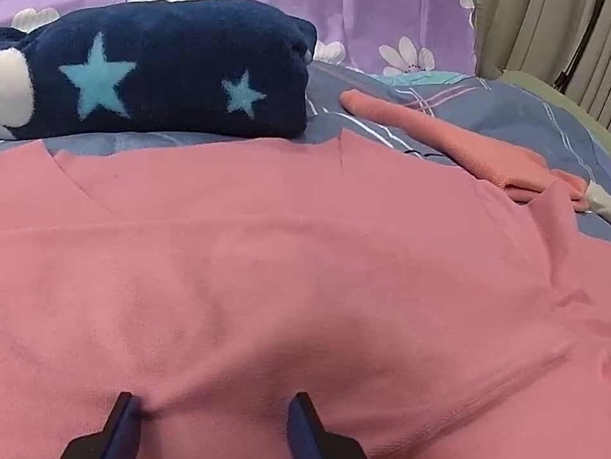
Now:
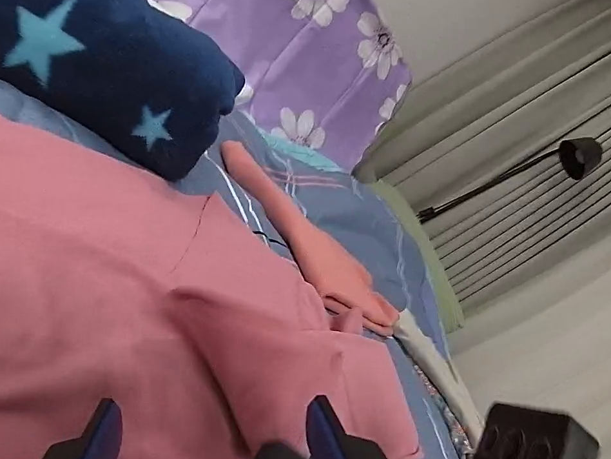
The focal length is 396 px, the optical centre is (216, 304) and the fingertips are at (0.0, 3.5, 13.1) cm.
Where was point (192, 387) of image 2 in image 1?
[393, 321]
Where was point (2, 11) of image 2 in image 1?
[48, 79]
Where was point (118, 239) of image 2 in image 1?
[256, 204]
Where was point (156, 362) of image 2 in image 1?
[342, 307]
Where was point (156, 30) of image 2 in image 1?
[187, 15]
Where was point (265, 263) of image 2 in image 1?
[428, 173]
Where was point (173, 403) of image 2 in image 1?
[374, 345]
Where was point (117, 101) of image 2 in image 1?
[197, 90]
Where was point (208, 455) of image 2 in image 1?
[434, 392]
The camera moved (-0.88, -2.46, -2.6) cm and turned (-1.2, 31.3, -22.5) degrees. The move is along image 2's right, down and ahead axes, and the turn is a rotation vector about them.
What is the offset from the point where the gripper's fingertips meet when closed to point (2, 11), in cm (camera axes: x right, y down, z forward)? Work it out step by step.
Same point in image 1: (48, 79)
Lens distortion: too large to triangulate
Depth by eye ≈ 16.2 cm
Right of the camera ≈ -12.9 cm
Down from the camera ≈ -17.5 cm
Offset = (right, down, depth) - fingertips = (-12.9, -17.5, 16.2) - (0.0, 3.5, 13.1) = (-12.9, -21.0, 3.1) cm
Between the fingers? no
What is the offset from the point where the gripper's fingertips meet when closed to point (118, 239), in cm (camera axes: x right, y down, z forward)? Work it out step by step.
Same point in image 1: (256, 204)
Lens distortion: small
With the camera's turn undone = (256, 204) rotated by (1.2, -31.3, 22.5) degrees = (75, 167)
Shift in y = 167 - 239 = -72 px
Pixels from centre = 167 - 304 = -137 px
Depth = (focal length * move down - pixels from centre * move ahead) / shift = (396 * (-2.46) - (-137) * (-2.6)) / (-72) = (-974.16 - 356.2) / (-72) = -1330.36 / (-72) = 18.5 cm
Right of the camera = (x - centre x) * depth / focal length = (118 - 216) * 18.5 / 396 = -4.6 cm
Down from the camera = (y - centre y) * depth / focal length = (239 - 304) * 18.5 / 396 = -3.0 cm
Offset = (right, down, depth) - fingertips = (-4.6, -3.0, 18.5) - (0.0, 3.5, 13.1) = (-4.6, -6.5, 5.4) cm
Between the fingers? no
